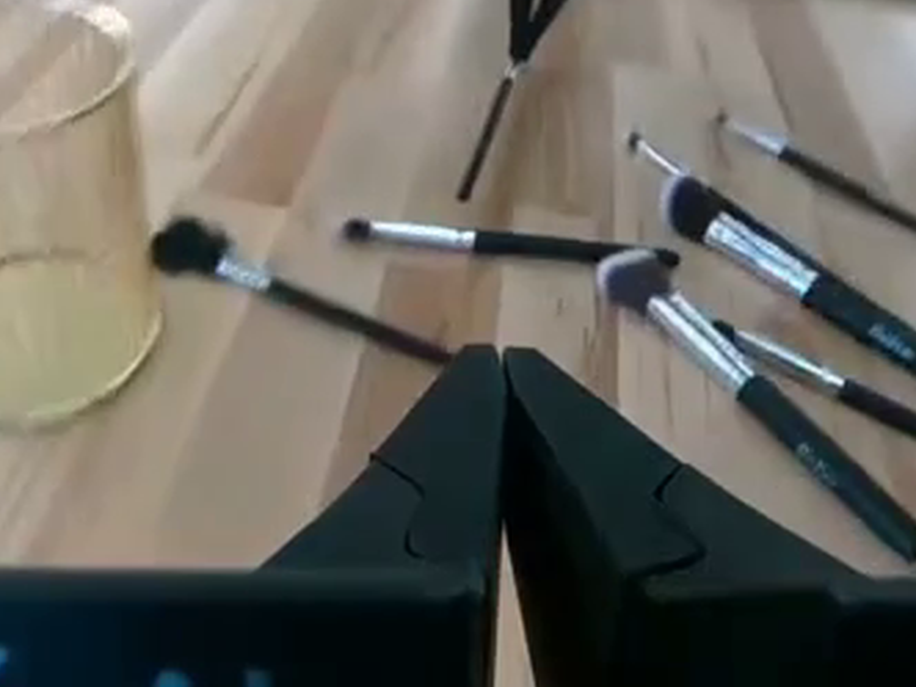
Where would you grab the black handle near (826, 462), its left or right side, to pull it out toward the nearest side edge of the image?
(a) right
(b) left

a

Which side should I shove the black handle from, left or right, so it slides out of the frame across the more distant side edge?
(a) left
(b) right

b

